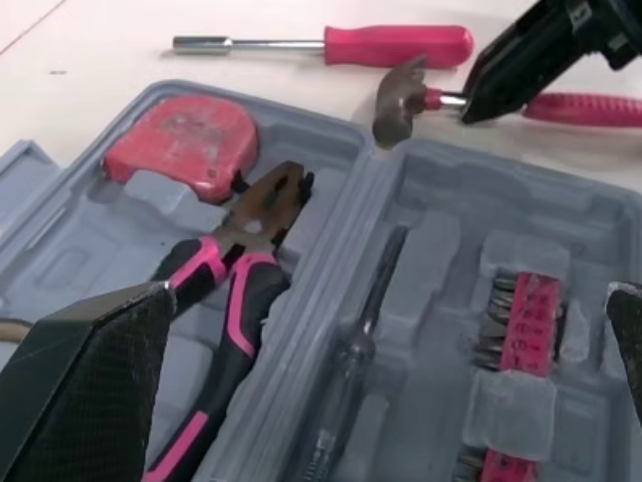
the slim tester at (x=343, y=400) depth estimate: 21.6 centimetres
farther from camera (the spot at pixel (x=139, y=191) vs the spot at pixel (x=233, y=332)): the spot at pixel (x=139, y=191)
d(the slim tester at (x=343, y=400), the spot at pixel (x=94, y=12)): 33.1 centimetres
